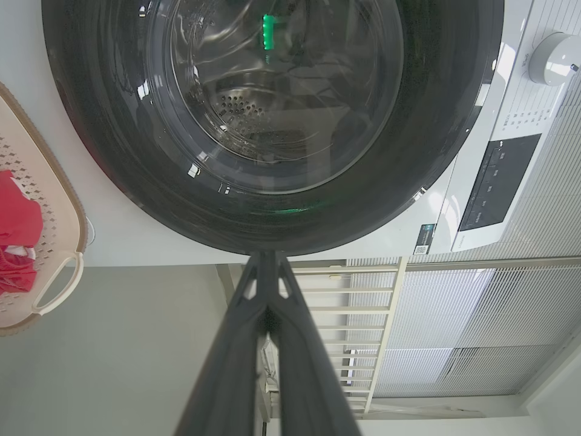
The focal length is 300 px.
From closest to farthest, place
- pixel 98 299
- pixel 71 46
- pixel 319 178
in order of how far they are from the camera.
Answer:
pixel 71 46 < pixel 319 178 < pixel 98 299

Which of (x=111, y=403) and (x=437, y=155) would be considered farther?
(x=111, y=403)

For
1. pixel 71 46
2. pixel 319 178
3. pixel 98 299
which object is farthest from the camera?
pixel 98 299

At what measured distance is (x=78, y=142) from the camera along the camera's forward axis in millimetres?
413

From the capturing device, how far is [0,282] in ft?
1.256

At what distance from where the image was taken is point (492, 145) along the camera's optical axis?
412 millimetres

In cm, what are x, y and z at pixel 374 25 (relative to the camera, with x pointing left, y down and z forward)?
(-9.9, -22.6, 35.8)

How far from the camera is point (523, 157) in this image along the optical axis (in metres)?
0.422

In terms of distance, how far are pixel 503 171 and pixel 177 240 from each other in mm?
508

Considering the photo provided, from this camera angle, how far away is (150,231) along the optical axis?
48.4cm

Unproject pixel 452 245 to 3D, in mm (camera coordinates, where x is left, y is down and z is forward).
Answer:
(-258, 44, 483)

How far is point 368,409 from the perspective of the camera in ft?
7.715

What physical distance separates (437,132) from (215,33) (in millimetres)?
304

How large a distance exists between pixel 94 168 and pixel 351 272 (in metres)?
1.459

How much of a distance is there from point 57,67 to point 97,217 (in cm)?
23.8

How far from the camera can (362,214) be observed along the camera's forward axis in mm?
448

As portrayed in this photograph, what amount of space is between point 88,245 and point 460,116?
608 mm

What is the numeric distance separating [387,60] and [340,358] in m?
2.077

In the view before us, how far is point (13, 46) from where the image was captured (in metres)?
0.354

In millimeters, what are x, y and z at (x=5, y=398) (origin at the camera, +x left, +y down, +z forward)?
(495, 313, 436)

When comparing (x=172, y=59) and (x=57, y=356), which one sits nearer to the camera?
(x=172, y=59)

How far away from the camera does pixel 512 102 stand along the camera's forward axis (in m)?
0.388

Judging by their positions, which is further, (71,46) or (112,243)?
(112,243)
